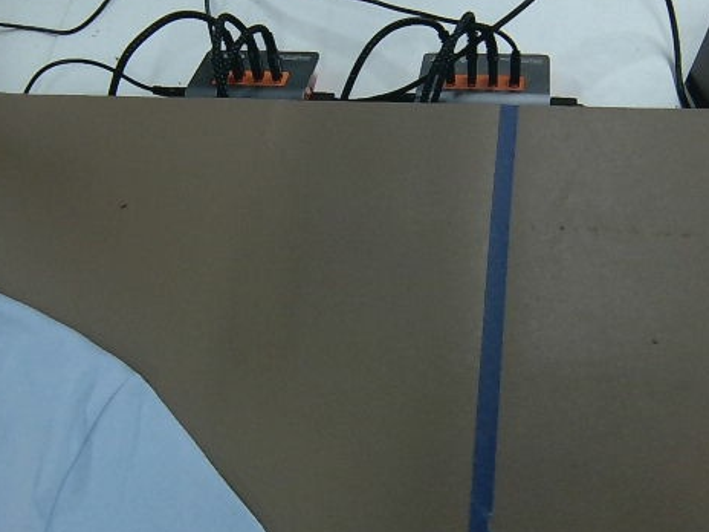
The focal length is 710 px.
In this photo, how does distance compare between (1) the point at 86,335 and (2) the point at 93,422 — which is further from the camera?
(1) the point at 86,335

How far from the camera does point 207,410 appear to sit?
35.3 cm

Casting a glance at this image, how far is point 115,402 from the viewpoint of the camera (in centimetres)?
35.9

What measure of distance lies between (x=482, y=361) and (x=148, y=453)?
0.170 metres

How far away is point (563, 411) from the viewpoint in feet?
1.082

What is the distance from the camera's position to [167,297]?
0.383m

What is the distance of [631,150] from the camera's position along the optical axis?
38.3 centimetres

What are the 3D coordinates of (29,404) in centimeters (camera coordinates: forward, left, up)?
(36.6, 16.9, -7.2)

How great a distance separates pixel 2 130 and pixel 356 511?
0.325m

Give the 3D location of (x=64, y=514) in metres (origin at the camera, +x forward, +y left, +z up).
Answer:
(0.339, 0.140, -0.120)

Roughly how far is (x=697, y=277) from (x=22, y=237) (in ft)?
1.211

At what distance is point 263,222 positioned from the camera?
0.395m

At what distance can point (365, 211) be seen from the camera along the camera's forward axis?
0.389 m

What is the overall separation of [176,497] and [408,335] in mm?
137

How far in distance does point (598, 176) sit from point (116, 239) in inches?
10.59

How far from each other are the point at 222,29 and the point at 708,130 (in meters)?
0.325

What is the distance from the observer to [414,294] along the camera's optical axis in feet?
1.196

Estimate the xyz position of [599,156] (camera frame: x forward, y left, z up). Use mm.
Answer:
(384, -133, 59)

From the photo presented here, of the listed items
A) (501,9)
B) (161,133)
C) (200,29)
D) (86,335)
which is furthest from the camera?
(200,29)

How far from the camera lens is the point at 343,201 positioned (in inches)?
15.50

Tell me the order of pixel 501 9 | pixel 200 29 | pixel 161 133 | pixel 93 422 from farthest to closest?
1. pixel 200 29
2. pixel 501 9
3. pixel 161 133
4. pixel 93 422

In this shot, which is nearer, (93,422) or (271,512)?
(271,512)

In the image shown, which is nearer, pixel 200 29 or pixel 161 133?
pixel 161 133
